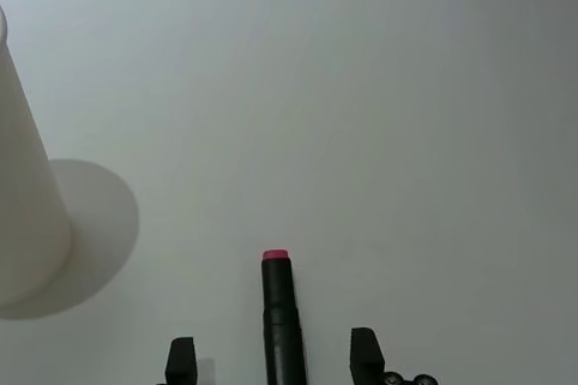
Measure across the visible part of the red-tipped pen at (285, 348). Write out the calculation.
Real span ~ 1.6 cm
Endpoints: (265, 350), (303, 347)
Span in the image = sqrt((303 - 265)**2 + (350 - 347)**2) = 38 px
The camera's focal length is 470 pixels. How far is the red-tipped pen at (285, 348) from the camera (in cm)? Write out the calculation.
Depth = focal length * real span / span in the image = 470 * 1.6 / 38 = 19.8 cm
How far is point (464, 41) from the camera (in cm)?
33.7
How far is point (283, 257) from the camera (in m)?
0.22
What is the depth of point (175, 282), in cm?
22.6
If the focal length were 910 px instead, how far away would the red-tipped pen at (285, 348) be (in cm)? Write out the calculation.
Depth = focal length * real span / span in the image = 910 * 1.6 / 38 = 38.3 cm
